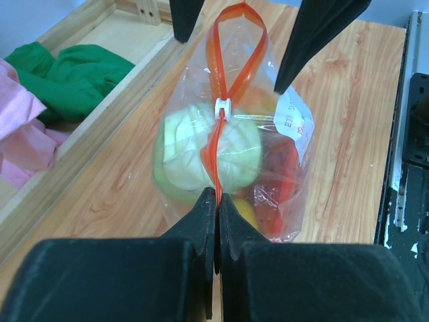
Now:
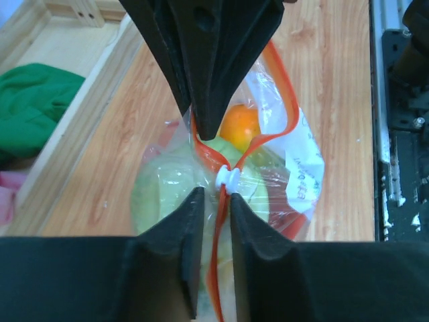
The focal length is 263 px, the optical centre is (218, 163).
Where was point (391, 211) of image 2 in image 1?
[392, 235]
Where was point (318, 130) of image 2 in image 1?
[335, 149]
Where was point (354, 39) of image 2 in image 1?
[384, 76]
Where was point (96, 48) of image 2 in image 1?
[148, 42]
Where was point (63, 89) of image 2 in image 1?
[115, 69]
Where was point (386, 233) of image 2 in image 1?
hidden
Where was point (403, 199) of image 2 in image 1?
[405, 227]
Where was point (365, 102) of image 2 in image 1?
[384, 133]
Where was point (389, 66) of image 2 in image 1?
[413, 105]
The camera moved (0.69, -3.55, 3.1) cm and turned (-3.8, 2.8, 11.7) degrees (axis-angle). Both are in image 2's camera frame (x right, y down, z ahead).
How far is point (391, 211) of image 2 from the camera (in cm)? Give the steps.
Same point in image 1: (392, 235)
Lens distortion: small
Corrected for the turn = (392, 235) rotated by (3.8, -2.8, -11.7) degrees = (381, 181)
Disparity in y = 181 - 211 = -30 px
Pixels from centre = 181 - 163 = 18 px
Depth = (focal length · move down - pixels from centre · move ahead) / disparity = (263 · (-3.55) - 18 · 3.1) / (-30) = (-933.65 - 55.8) / (-30) = -989.45 / (-30) = 33.0 cm
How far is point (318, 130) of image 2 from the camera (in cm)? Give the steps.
Same point in image 1: (335, 149)
Lens distortion: small
Corrected for the turn = (335, 149) rotated by (3.8, -2.8, -11.7) degrees = (314, 110)
Disparity in y = 110 - 130 = -20 px
Pixels from centre = 110 - 163 = -53 px
Depth = (focal length · move down - pixels from centre · move ahead) / disparity = (263 · (-3.55) - (-53) · 3.1) / (-20) = (-933.65 - (-164.3)) / (-20) = -769.35 / (-20) = 38.5 cm
